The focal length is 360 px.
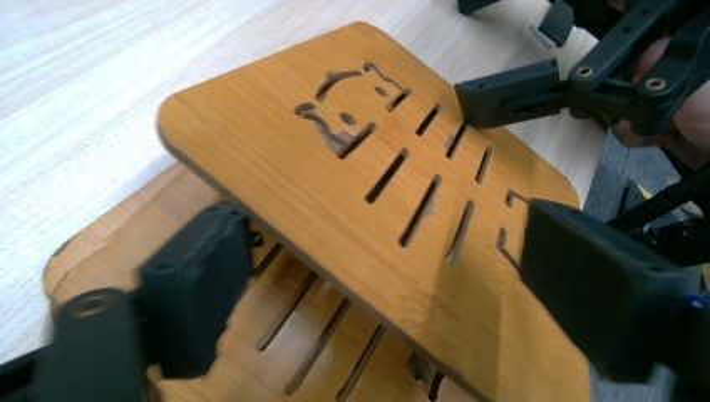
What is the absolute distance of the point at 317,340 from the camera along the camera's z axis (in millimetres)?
119

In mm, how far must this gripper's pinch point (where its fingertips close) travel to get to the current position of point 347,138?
35

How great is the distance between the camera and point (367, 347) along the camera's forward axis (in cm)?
12.3

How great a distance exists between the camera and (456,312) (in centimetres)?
10.9

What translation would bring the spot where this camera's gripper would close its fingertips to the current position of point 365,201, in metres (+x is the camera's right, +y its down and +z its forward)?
(-0.006, -0.007, 0.002)

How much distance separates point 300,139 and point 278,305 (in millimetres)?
54

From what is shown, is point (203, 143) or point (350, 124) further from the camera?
point (350, 124)

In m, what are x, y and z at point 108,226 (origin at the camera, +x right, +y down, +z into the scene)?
(-0.079, 0.008, 0.116)

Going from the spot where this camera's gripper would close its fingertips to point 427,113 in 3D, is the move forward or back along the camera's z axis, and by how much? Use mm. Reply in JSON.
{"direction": "forward", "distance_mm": 47}

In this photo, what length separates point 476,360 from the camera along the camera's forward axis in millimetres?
103

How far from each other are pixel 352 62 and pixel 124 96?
0.091 m

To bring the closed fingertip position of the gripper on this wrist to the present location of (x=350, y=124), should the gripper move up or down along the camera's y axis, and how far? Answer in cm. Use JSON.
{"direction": "up", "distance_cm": 3.6}

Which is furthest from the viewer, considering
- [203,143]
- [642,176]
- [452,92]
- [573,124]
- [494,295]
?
[642,176]

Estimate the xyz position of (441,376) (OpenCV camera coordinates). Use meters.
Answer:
(0.030, 0.061, 0.126)

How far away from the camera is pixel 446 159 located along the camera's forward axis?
148 mm

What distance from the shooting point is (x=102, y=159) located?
0.127 meters

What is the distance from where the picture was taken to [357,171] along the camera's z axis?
0.121 m

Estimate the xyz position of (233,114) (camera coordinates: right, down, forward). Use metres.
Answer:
(-0.036, -0.026, 0.108)

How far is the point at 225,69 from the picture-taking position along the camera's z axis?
157 millimetres

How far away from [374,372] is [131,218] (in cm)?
9.3

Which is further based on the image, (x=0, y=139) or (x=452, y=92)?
(x=452, y=92)

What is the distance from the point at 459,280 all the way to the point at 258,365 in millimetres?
68

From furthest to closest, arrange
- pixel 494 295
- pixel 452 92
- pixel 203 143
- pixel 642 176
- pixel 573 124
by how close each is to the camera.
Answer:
1. pixel 642 176
2. pixel 573 124
3. pixel 452 92
4. pixel 494 295
5. pixel 203 143

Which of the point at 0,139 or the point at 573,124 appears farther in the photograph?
the point at 573,124

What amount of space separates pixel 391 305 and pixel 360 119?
7.0cm

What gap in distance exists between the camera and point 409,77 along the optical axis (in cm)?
16.9

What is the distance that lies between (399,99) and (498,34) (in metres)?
0.119
